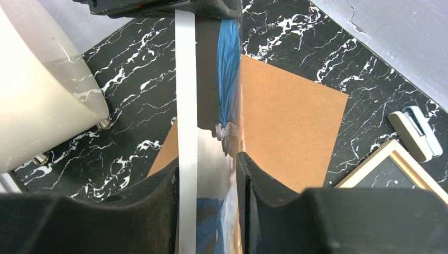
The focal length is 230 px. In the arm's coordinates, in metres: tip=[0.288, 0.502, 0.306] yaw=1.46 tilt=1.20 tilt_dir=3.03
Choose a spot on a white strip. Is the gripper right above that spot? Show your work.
White strip: at (185, 35)
Where the gripper would land: (219, 188)
Gap right in the picture ≈ -0.011 m
Gap up in the picture ≈ 0.052 m
Picture right, in the arm's axes = (cos(yaw), sin(yaw)) = (cos(1.46), sin(1.46)) = (0.111, 0.994)
Picture up, in the arm's axes = (-sin(yaw), cos(yaw)) = (-0.994, 0.111)
Move = gap right × picture right + gap up × picture up = -0.011 × (0.111, 0.994) + 0.052 × (-0.994, 0.111) = (-0.053, -0.005) m
Target = tip + move = (0.288, 0.502) + (-0.053, -0.005) = (0.235, 0.497) m
Length of the move = √((-0.053)² + (-0.005)²) = 0.053 m
Lined up (within 0.02 m)? 0.053 ≥ 0.02, so no
